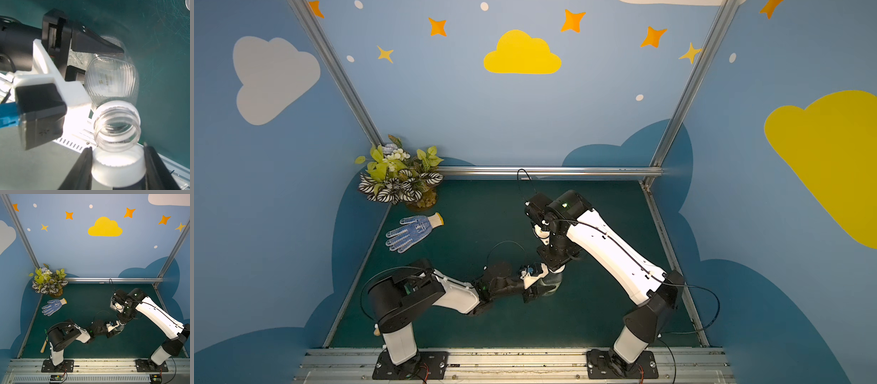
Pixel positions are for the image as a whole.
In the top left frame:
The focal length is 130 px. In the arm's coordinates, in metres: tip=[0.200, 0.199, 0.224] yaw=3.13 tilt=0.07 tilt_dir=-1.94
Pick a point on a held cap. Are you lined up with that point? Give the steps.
Held cap: pixel (118, 169)
Going straight down, the gripper lands at: (114, 67)
Offset right in the picture ≈ -0.003 m
Offset up in the picture ≈ 0.009 m (measured in the arm's xy plane; from this camera angle, the point appears below the landing spot)
Picture right, in the arm's axes = (cos(yaw), sin(yaw)) = (cos(3.13), sin(3.13)) = (-1.000, 0.012)
Picture up, in the arm's axes = (-sin(yaw), cos(yaw)) = (-0.012, -1.000)
Move = offset right × picture right + offset up × picture up = -0.003 × (-1.000, 0.012) + 0.009 × (-0.012, -1.000) = (0.003, -0.009) m
Goal = tip + move = (0.200, 0.199) + (0.003, -0.009) = (0.203, 0.190) m
Distance to move = √(0.003² + (-0.009)²) = 0.009 m
Lined up (within 0.02 m)? 0.009 < 0.02, so yes
